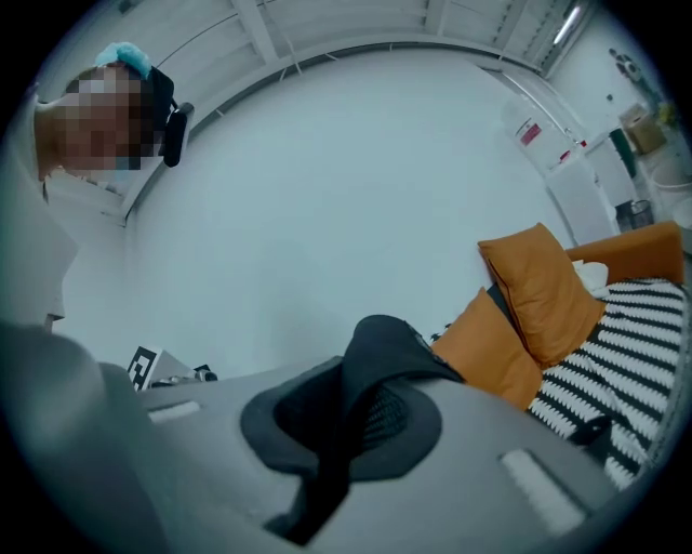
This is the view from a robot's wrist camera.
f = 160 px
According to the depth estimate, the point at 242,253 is 0.677 meters from the camera.
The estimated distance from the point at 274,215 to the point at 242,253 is 0.228 meters.
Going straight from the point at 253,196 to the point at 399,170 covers 0.713 meters.
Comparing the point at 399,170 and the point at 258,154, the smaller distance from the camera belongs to the point at 399,170.
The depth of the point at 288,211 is 0.674 meters.
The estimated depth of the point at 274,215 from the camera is 0.679 meters.
